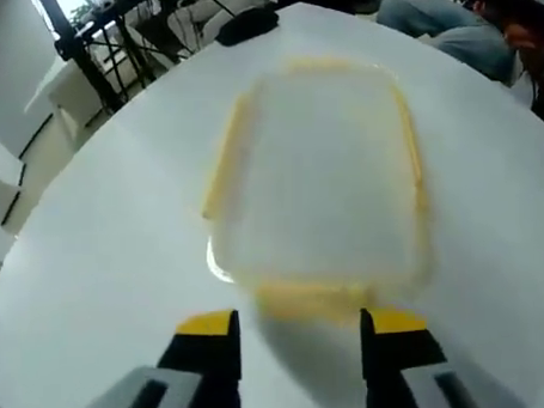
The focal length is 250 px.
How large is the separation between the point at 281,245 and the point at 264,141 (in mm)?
89

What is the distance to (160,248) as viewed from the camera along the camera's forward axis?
18.5cm

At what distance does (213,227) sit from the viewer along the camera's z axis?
0.18m

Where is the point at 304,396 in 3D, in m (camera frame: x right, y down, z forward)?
(0.016, 0.113, 0.115)

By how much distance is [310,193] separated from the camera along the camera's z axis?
17.1 cm

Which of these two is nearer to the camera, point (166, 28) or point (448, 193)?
point (448, 193)

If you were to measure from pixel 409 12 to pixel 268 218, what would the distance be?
1.06 meters

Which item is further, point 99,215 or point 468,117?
point 99,215

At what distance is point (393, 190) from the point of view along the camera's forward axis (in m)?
0.16

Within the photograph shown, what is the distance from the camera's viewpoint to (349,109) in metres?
0.20

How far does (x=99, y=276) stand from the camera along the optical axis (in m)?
0.19

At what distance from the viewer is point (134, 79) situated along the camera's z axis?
1.89 m

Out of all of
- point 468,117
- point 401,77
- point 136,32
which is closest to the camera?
point 468,117

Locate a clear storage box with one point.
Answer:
[318,171]

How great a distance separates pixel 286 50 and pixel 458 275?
288mm

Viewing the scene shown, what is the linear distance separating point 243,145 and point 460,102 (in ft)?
0.68

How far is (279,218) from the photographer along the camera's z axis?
0.555 ft

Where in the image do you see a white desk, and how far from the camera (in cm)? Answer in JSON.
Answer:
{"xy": [86, 268], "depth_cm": 20.0}

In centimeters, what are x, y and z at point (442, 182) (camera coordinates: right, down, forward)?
(12.0, -1.4, 14.7)
